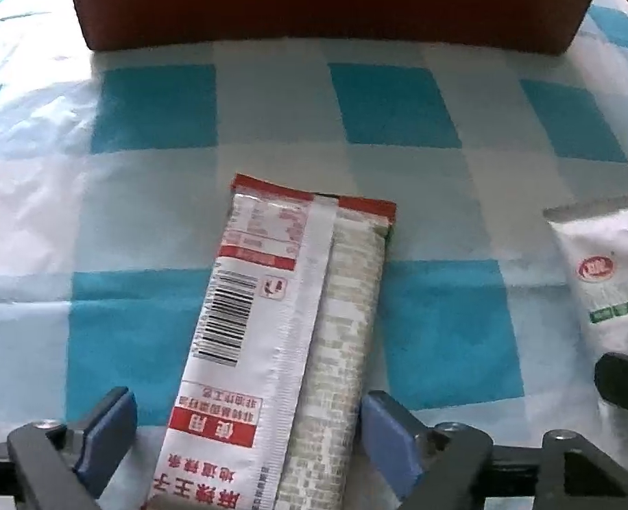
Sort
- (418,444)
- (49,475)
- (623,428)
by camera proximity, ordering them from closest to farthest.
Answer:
(49,475), (418,444), (623,428)

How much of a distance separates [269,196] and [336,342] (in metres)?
0.059

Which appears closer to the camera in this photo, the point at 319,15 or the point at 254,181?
the point at 254,181

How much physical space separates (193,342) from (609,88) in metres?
0.288

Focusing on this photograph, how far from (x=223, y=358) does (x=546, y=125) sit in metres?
0.201

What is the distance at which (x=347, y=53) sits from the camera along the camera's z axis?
24.5cm

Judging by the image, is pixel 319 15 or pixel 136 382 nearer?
pixel 136 382

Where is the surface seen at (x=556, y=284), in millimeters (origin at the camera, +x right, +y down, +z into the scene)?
(102, 11, 197)

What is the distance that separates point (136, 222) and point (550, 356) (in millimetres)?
168

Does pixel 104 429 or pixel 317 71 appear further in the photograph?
pixel 317 71

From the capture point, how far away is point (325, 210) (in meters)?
0.183

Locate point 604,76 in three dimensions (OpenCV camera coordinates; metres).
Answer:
(0.190, -0.115, 0.277)

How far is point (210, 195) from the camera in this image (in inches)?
7.61

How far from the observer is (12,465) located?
0.261 feet

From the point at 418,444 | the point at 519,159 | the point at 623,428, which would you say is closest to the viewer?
the point at 418,444

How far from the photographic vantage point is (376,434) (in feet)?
0.425

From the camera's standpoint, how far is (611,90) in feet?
0.889

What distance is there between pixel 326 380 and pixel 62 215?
118 mm

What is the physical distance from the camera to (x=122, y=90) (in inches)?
8.48

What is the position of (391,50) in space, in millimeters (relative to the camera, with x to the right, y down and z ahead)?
(43, -107, 252)

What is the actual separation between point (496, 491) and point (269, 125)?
16.9cm

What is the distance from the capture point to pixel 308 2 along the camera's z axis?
22.9 cm

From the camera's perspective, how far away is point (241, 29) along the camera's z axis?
0.772ft
